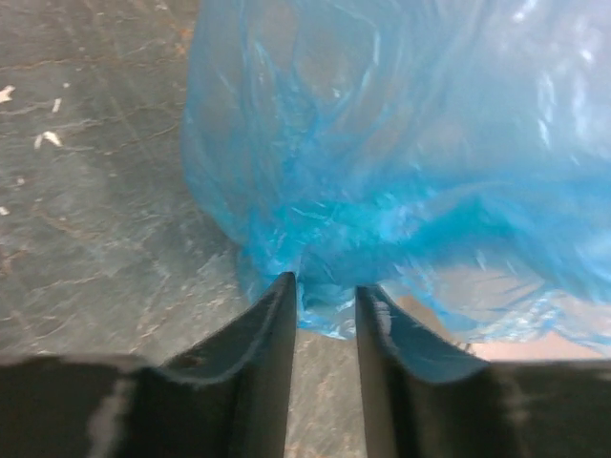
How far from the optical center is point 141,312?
8.65 inches

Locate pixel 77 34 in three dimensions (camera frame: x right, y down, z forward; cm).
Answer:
(-11.8, -10.1, 22.0)

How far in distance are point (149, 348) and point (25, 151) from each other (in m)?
0.110

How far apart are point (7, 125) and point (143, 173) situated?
66mm

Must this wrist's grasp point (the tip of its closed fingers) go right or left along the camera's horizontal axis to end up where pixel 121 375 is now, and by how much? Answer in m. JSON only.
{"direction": "left", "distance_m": 0.022}

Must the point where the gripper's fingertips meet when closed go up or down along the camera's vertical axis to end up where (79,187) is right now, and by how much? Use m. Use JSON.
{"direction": "up", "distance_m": 0.039}

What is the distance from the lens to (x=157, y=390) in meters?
0.038

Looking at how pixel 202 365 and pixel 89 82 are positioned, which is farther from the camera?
pixel 89 82

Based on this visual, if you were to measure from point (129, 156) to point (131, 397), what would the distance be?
222 mm

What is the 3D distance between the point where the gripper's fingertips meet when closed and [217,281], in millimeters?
134

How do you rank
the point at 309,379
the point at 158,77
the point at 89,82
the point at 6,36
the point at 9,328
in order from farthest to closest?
the point at 309,379
the point at 158,77
the point at 89,82
the point at 6,36
the point at 9,328

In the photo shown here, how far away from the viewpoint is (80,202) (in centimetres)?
20.5

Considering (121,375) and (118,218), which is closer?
(121,375)

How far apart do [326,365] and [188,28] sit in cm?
28.0

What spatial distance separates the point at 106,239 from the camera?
21.2cm

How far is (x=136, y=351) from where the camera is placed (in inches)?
8.38

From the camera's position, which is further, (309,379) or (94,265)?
(309,379)

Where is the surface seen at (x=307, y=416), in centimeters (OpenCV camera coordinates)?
(0.2, 14.4, 31.5)

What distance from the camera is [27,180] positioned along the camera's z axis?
187mm

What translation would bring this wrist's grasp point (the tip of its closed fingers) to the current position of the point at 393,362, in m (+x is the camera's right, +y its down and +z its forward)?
(0.009, 0.005, -0.077)

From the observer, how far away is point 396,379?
0.065 m

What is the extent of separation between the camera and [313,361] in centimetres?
33.5

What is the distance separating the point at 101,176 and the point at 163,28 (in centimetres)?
11.6

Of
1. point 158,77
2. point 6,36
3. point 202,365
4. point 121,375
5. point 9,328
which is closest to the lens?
point 121,375

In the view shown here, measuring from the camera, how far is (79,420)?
3.1cm

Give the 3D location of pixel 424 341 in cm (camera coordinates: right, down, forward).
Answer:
(2.5, 2.3, 8.4)

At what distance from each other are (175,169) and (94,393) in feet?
0.780
